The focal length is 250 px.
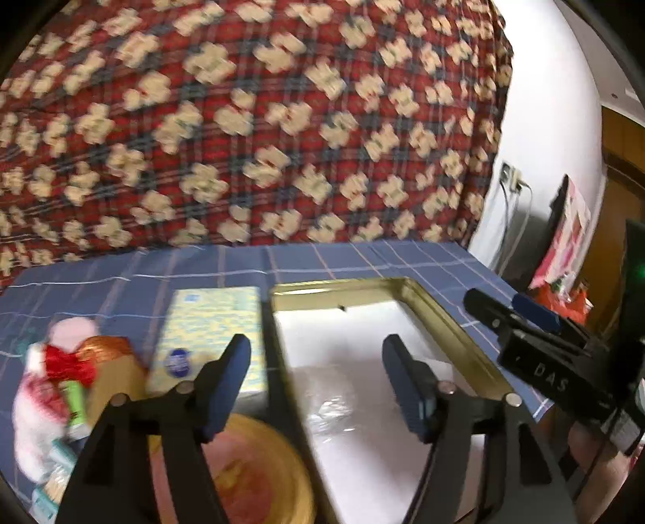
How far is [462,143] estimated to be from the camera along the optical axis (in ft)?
1.599

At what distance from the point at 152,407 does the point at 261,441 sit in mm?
85

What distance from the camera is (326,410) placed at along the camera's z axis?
0.630 feet

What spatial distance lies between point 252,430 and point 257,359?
0.201 ft

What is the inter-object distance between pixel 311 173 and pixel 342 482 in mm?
450

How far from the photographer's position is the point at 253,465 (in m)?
0.108

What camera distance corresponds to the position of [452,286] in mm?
427

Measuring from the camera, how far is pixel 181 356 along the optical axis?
16.6cm

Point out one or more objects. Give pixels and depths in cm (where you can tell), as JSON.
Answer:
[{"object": "tissue pack", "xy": [210, 335], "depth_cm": 18.9}, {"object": "tin box", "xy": [440, 319], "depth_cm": 27.2}, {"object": "soft toys", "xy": [48, 383]}, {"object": "blue checked cloth", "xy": [121, 282], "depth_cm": 29.9}, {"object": "yellow bowl", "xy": [290, 456], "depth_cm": 12.0}]

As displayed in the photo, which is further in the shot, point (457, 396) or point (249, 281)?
point (249, 281)

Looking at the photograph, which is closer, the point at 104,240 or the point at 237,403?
the point at 237,403

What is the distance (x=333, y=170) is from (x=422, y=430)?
0.452 meters

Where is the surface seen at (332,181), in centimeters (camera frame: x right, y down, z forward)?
(3.2, -18.3, 45.1)

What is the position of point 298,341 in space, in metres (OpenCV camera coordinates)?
(-0.018, 0.071, 0.258)

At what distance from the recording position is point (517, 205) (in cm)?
65.3

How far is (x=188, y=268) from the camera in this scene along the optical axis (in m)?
0.360

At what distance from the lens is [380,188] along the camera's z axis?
493 mm

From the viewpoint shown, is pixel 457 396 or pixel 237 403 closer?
pixel 457 396
